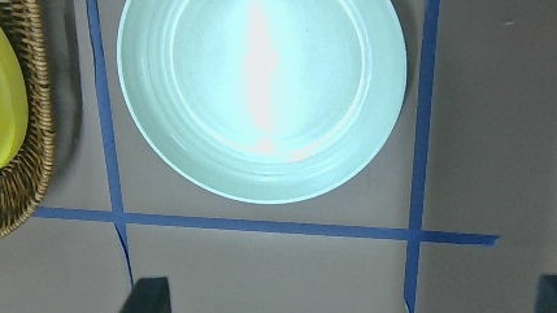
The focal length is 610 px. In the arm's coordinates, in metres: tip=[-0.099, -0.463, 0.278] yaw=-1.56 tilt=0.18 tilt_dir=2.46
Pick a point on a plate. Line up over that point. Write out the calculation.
Plate: pixel (264, 55)
Spot straight below the gripper: (377, 67)
Offset right in the image ≈ -0.078 m
Offset up in the image ≈ 0.006 m
Image right, in the arm's axes = (cos(yaw), sin(yaw)) = (cos(-1.56), sin(-1.56)) = (0.011, -1.000)
Image up, in the arm's axes = (-sin(yaw), cos(yaw)) = (1.000, 0.011)
Move = offset right × image right + offset up × image up = -0.078 × (0.011, -1.000) + 0.006 × (1.000, 0.011) = (0.005, 0.078) m
New position = tip + move = (-0.099, -0.463) + (0.005, 0.078) = (-0.094, -0.385) m
Length of the move = √(0.005² + 0.078²) = 0.078 m
Lined up to begin with (within 0.02 m)? 0.078 ≥ 0.02, so no
